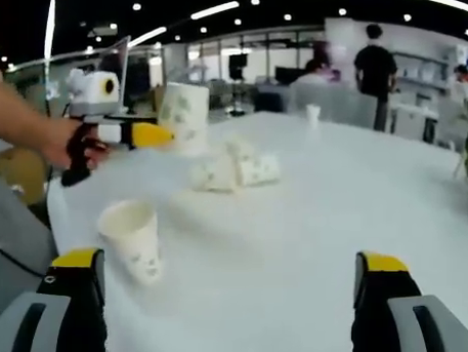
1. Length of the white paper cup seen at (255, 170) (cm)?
8.8
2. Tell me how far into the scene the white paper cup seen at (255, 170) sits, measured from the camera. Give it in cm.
45.0
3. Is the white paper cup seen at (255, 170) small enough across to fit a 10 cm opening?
Yes.
